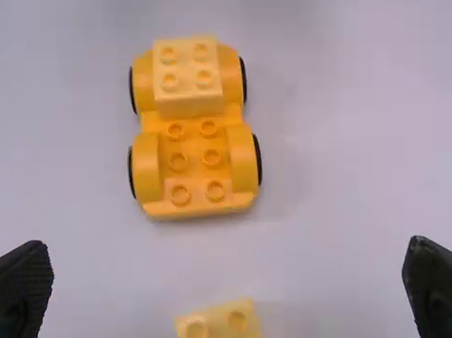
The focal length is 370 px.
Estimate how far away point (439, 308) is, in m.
0.081
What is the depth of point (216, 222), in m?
0.183
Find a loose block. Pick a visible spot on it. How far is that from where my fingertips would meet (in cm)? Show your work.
Where the fingertips would meet: at (226, 259), depth ≈ 9.5 cm
Loose block: at (220, 326), depth ≈ 14.5 cm
Ahead = object depth - fingertip depth = 14.5 - 9.5 = 5.0 cm
Right of the fingertips ≈ -0.2 cm
Down from the fingertips ≈ 4.5 cm
Total distance = sqrt(ahead^2 + right^2 + down^2) = sqrt(5.0^2 + (-0.2)^2 + 4.5^2) = 6.7 cm
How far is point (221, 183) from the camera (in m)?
0.168
